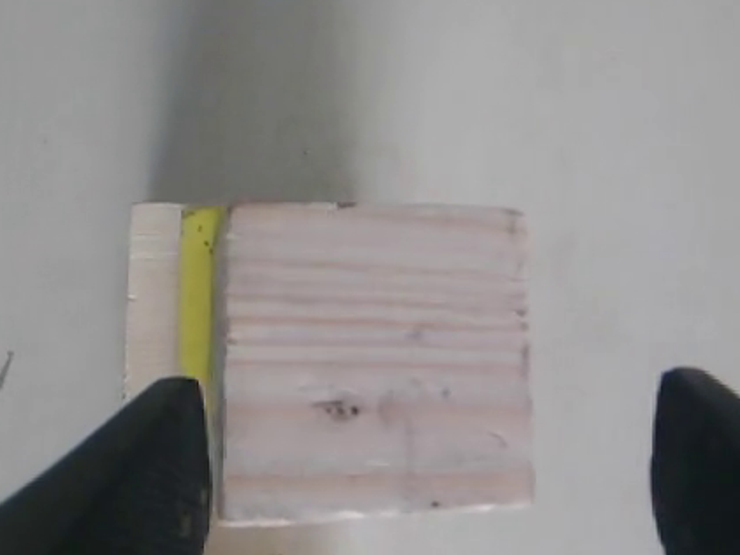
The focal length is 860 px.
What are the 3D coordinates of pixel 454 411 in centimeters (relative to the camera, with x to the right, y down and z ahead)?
(1.4, 2.1, 14.1)

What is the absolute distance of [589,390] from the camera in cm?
35.7

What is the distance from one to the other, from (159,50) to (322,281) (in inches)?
8.92

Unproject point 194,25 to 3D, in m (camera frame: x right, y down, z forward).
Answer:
(-0.069, -0.099, 0.338)

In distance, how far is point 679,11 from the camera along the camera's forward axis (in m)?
0.38

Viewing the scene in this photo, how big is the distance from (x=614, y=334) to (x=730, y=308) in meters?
0.06

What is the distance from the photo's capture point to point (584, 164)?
0.36 meters

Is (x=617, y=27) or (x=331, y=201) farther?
(x=617, y=27)

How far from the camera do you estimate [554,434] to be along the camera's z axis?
35.2 cm

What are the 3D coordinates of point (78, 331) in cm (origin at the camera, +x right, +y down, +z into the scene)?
(-10.3, 1.8, 31.9)

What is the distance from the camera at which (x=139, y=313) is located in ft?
0.83

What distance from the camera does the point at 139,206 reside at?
255 millimetres

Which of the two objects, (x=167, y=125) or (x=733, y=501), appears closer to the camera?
(x=733, y=501)

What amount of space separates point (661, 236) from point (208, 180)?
0.634 feet

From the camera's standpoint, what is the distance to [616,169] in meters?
0.37

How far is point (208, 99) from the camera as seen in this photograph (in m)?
0.34

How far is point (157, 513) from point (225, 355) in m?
0.04

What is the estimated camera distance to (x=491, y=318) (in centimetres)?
14.4

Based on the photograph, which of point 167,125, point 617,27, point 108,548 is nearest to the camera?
point 108,548

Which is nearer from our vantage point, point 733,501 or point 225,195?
point 733,501

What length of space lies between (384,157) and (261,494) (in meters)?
0.23

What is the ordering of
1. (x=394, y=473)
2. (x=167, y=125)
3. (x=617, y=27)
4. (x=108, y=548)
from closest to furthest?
(x=108, y=548), (x=394, y=473), (x=167, y=125), (x=617, y=27)

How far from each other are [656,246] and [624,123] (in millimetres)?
56
